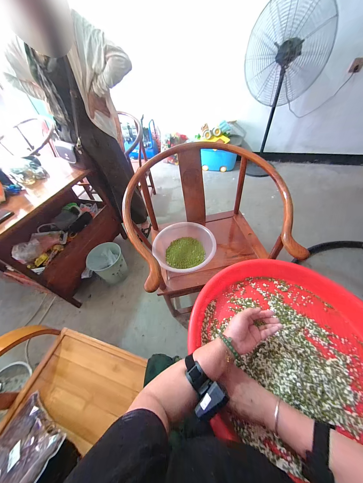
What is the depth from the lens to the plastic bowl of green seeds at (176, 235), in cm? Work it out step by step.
Opposite edges: (152, 247), (216, 247)
Actual span parallel to the image plane ≈ 32.6 cm
Span in pixels = 216 - 152 = 64 px
Focal length ≈ 170 px
Distance from the camera = focal length * actual span / span in pixels = 170 * 32.6 / 64 = 86.6 cm
